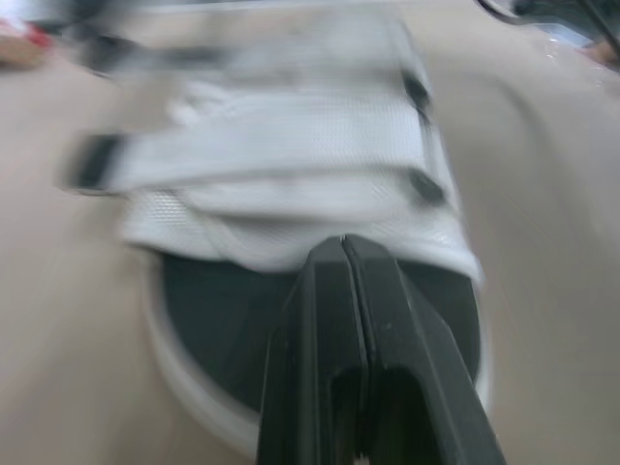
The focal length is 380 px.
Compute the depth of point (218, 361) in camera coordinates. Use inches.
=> Maybe 3.7 in.
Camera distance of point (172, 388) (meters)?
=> Point (172, 388) sits about 0.100 m away.
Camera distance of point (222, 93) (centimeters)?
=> It's about 15.0 cm away.
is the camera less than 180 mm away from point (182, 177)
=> Yes.
